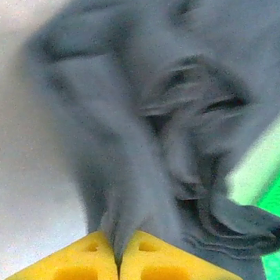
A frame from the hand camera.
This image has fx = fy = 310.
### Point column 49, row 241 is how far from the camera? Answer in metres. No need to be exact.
About 0.18 m from the camera.

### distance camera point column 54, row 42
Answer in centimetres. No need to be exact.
13 cm from the camera.

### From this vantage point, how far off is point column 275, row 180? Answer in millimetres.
About 482 mm.

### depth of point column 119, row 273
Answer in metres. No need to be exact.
0.07 m from the camera.

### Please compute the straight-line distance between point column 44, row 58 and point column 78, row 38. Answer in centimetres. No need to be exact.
It comes to 2 cm.

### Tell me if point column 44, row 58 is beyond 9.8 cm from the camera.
Yes.

